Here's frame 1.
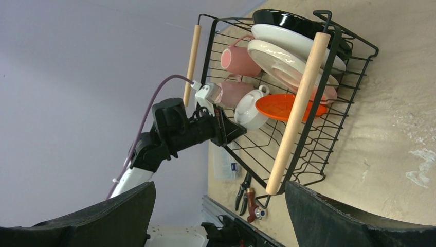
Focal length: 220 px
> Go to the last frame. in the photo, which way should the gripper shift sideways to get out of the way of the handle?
Left
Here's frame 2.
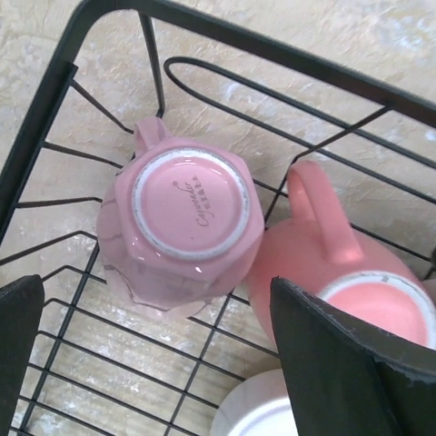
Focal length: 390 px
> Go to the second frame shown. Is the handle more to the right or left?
Right
